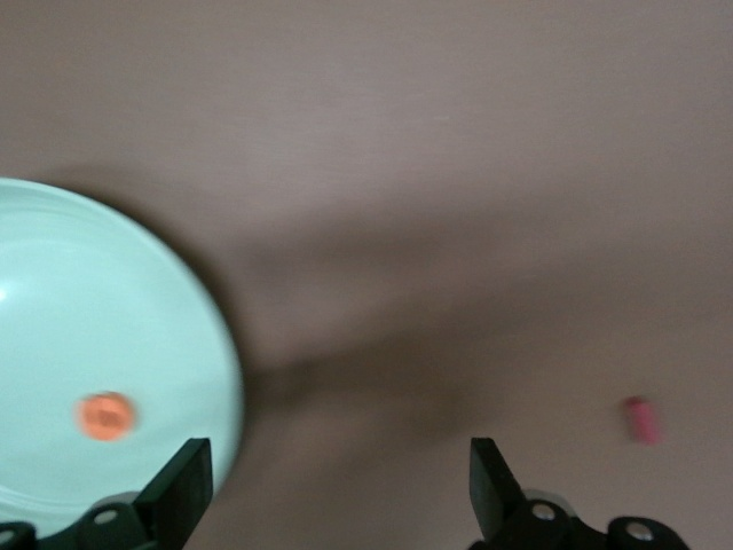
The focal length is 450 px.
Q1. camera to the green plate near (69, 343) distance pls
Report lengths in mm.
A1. Approximately 222mm

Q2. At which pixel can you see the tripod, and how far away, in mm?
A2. No tripod in this image

